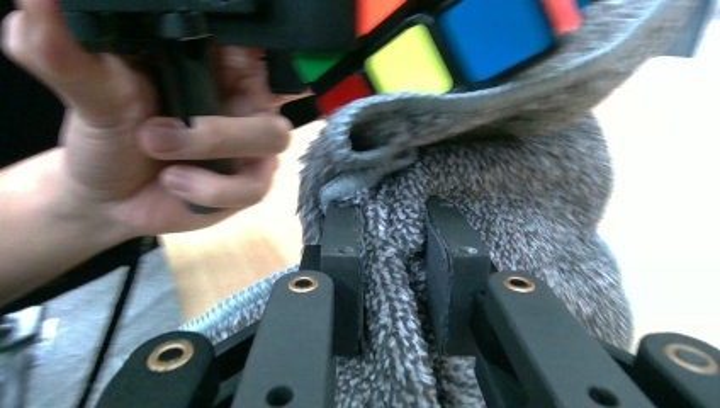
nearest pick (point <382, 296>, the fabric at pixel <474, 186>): point <382, 296>
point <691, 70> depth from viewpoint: 0.395 m
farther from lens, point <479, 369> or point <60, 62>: point <60, 62>
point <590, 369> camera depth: 0.051 m
